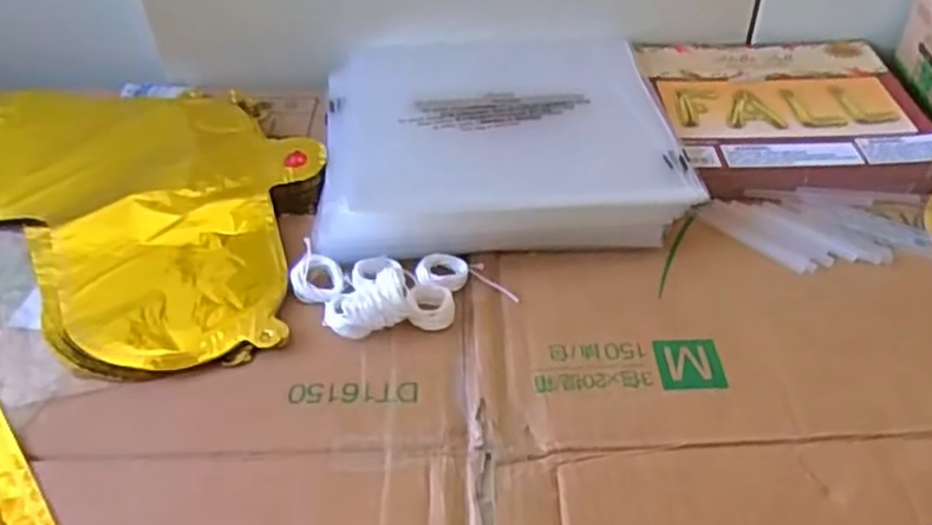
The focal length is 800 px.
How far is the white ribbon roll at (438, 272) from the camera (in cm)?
45.3
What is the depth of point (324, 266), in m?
0.437
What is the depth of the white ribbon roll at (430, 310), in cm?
43.4
